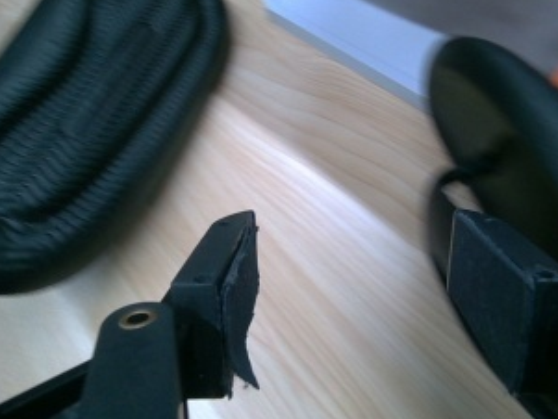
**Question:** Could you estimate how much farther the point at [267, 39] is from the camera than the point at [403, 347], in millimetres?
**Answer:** roughly 136 millimetres

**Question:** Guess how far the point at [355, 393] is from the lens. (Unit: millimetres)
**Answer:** roughly 184 millimetres

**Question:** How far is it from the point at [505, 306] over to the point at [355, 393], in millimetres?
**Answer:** roughly 131 millimetres

